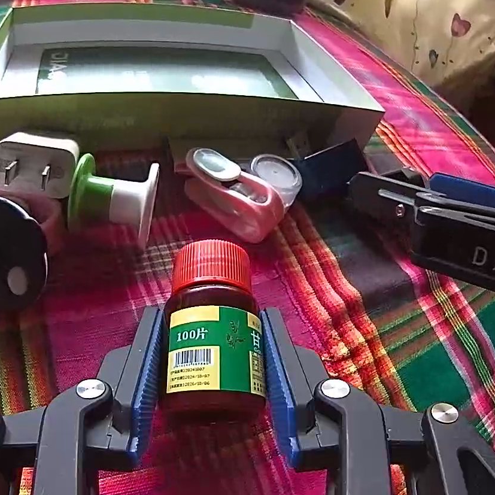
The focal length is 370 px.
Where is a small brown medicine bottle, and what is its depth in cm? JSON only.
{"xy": [214, 377], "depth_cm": 9.0}
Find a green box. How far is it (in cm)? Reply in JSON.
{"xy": [108, 75], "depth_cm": 23.0}
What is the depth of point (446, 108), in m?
0.366
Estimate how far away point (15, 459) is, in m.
0.062
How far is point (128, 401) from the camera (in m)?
0.075
